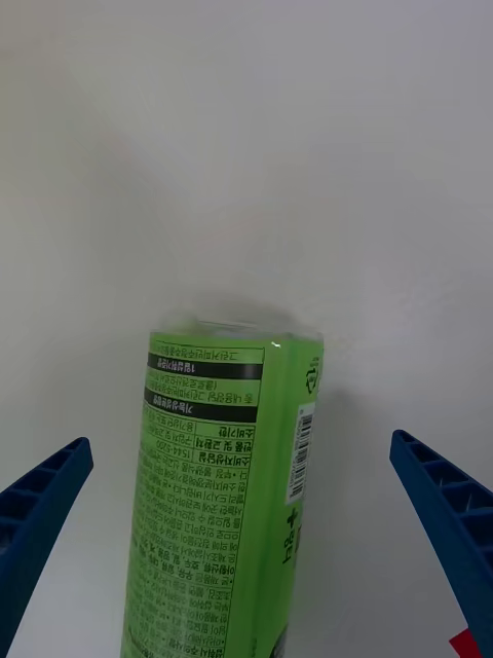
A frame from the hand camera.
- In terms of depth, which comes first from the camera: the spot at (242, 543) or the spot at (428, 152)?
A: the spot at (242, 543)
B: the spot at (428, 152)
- A
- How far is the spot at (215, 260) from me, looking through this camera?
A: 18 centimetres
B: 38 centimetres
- A
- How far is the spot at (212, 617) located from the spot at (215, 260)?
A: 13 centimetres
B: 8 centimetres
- A
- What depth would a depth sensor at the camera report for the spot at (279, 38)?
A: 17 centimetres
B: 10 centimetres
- A
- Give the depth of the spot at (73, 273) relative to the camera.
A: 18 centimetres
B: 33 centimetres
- A
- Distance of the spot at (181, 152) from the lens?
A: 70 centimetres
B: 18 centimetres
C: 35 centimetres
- B
